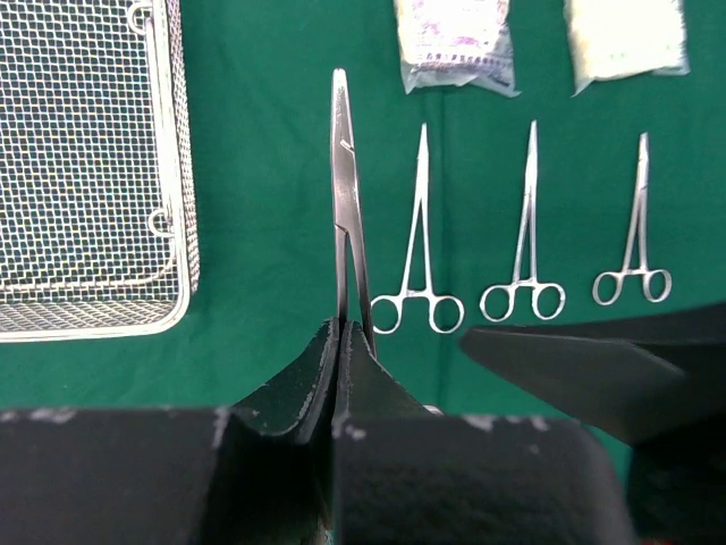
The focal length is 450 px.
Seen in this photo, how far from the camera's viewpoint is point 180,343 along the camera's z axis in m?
0.34

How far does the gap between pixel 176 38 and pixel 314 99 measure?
95 mm

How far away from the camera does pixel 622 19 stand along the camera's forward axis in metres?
0.32

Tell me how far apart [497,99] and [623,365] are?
9.78 inches

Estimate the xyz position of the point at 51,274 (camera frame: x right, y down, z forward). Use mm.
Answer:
(-221, -2, 315)

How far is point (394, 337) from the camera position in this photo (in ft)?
1.17

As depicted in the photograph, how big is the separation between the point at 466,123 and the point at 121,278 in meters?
0.28

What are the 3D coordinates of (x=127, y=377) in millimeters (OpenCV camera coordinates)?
(-176, 76, 335)

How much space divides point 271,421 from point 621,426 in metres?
0.15

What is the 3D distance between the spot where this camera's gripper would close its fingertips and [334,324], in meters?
0.01

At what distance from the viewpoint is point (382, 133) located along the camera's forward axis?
0.33m

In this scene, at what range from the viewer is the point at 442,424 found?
0.03 meters

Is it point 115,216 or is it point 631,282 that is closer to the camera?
point 115,216

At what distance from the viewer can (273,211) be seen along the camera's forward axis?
32.6cm

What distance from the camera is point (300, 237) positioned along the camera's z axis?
332 millimetres

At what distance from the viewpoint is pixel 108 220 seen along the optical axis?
1.022 feet

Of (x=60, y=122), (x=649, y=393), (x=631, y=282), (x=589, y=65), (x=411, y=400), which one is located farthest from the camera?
(x=631, y=282)

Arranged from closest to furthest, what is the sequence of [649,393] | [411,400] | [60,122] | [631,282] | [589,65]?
[411,400], [649,393], [60,122], [589,65], [631,282]

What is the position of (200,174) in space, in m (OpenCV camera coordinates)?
(-0.113, -0.073, 0.314)

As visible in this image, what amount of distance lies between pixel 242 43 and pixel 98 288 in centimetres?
20.0

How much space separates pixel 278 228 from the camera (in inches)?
12.95

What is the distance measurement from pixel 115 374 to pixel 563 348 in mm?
316

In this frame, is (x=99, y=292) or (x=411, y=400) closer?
(x=411, y=400)

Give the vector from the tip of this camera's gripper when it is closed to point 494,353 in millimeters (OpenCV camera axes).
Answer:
(57, 13, 25)

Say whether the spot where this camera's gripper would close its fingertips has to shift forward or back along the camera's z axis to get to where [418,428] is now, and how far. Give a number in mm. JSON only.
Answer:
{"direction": "back", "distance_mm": 117}

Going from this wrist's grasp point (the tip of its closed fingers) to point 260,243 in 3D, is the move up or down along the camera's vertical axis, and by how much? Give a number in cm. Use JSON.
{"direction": "up", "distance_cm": 4.2}
